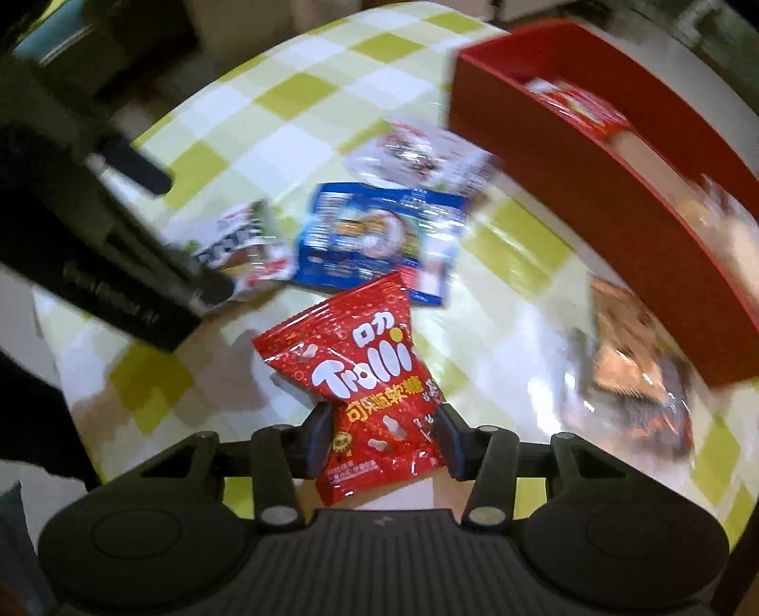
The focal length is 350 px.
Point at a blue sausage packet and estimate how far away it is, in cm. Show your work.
Pixel: (362, 231)
Edges: (304, 227), (457, 252)
Size in pixels = √((457 - 304)² + (252 - 227)²) = 155 px
Actual size ≈ 8.9 cm
Distance from the camera = focal length × actual size / size in pixels = 350 × 8.9 / 155 = 20.1 cm
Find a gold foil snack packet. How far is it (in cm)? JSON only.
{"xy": [625, 366], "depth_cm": 15.6}
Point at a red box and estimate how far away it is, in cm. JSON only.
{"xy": [570, 169], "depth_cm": 16.8}
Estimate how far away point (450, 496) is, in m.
0.17
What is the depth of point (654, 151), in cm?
22.8
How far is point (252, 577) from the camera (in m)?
0.04
